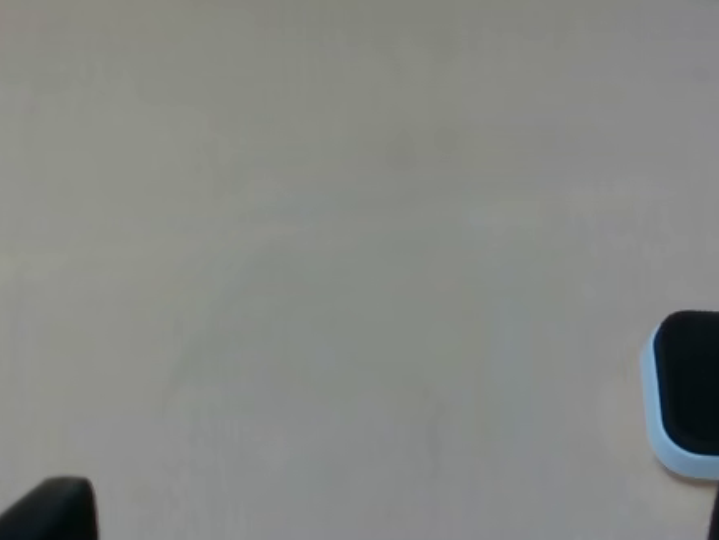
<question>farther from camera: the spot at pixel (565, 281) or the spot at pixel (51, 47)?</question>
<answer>the spot at pixel (51, 47)</answer>
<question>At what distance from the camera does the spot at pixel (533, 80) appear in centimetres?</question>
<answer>46 cm</answer>
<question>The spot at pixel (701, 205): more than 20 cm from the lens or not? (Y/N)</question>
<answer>Y</answer>
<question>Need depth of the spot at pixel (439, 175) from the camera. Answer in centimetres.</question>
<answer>43 cm</answer>
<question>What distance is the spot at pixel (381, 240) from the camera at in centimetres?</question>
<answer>41 cm</answer>
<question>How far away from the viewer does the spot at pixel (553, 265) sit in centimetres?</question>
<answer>40 cm</answer>
